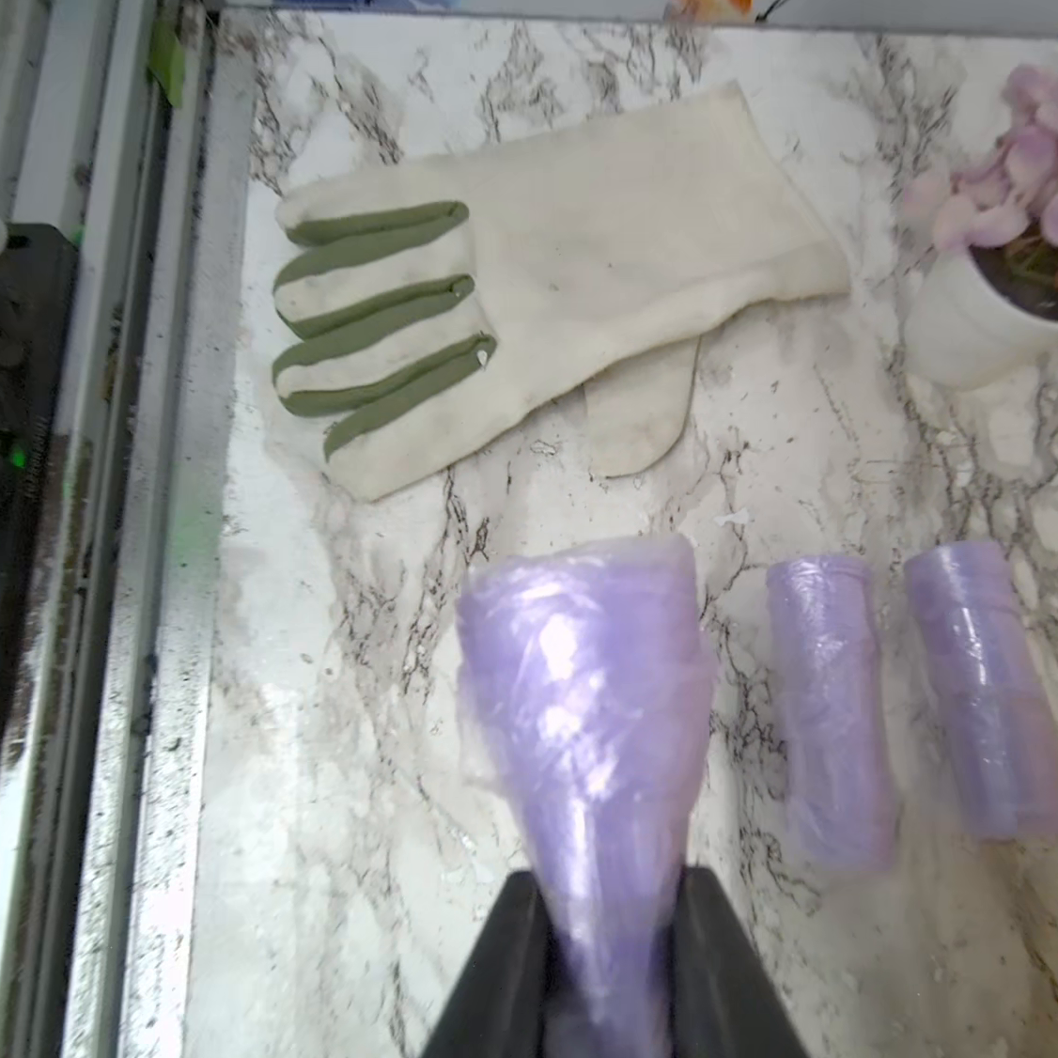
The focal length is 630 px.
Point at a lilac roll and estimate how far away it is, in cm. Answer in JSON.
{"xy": [817, 592], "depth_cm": 23.7}
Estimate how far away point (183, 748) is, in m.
0.24
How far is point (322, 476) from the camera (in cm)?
26.3
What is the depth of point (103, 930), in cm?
21.7
